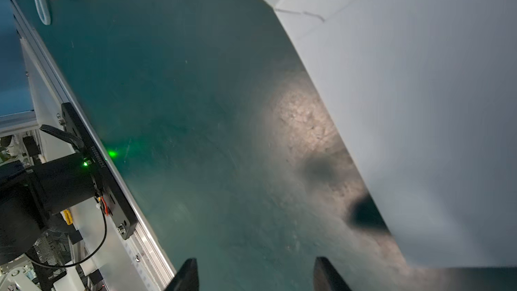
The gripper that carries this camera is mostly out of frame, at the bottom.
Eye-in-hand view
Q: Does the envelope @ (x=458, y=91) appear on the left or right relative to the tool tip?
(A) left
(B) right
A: B
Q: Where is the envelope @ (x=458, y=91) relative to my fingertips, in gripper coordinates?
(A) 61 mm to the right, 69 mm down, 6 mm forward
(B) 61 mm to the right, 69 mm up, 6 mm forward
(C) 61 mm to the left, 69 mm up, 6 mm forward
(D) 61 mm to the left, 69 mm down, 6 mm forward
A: B
